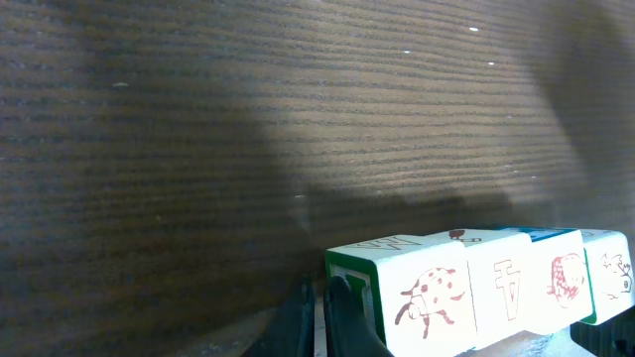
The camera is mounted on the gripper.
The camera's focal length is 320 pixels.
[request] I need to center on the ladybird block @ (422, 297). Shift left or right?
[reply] right
